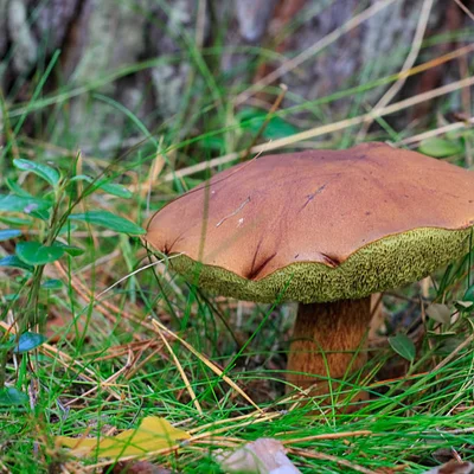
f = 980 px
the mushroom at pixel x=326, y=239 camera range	29.3 cm
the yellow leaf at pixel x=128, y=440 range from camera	27.1 cm
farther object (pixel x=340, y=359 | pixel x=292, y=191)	pixel x=340, y=359
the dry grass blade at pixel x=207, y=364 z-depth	33.5 cm
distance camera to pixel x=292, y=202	31.1 cm
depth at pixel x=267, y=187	32.0 cm
